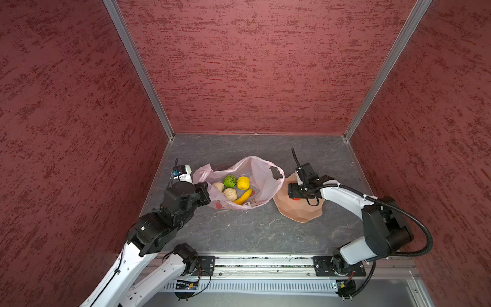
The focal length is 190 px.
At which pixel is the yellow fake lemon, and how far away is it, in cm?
(243, 182), 94.5 cm
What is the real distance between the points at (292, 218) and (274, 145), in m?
0.490
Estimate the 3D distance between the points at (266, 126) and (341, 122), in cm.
48.3
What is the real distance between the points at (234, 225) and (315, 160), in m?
0.609
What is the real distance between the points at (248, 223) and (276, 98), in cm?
68.4
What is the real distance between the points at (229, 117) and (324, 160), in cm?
64.2
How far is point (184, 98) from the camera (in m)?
1.059
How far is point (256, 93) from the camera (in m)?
1.020
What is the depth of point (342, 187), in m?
0.591
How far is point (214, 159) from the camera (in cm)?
110.4
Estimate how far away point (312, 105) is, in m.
1.100
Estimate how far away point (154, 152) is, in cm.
107.4
